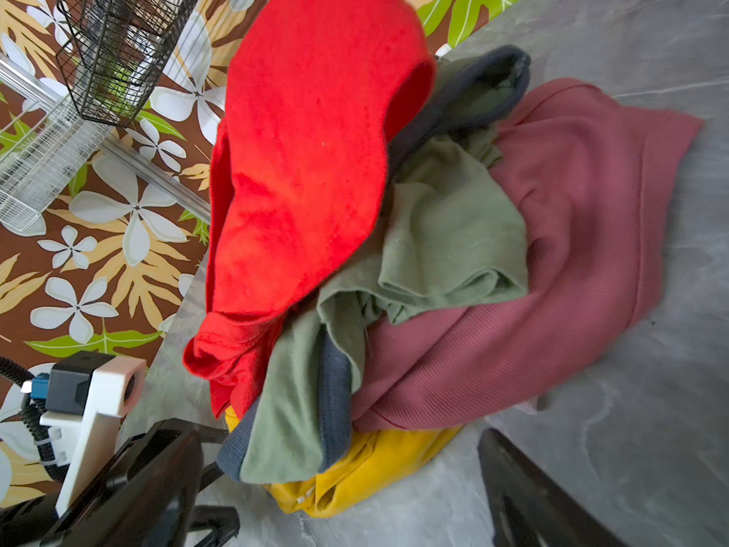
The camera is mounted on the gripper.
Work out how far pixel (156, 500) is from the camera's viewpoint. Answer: Depth: 69 millimeters.
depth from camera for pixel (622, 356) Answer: Roughly 167 millimeters.
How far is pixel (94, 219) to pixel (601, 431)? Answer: That's roughly 951 millimeters.
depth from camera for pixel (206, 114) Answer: About 639 millimeters.
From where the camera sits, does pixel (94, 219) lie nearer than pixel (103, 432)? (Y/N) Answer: N
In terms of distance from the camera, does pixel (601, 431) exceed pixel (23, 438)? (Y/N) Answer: N
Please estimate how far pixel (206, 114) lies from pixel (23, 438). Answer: Close to 717 millimeters.
